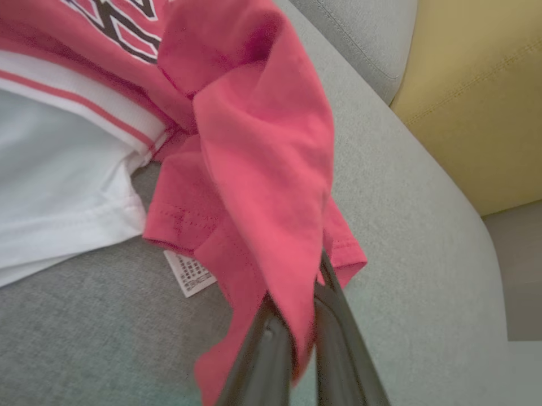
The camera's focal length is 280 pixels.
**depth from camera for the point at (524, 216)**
486mm

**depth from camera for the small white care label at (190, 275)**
155mm

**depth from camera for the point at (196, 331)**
150mm

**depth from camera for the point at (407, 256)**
284mm

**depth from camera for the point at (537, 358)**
464mm

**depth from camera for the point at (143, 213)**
144mm

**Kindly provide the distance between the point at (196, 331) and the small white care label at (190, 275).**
29mm

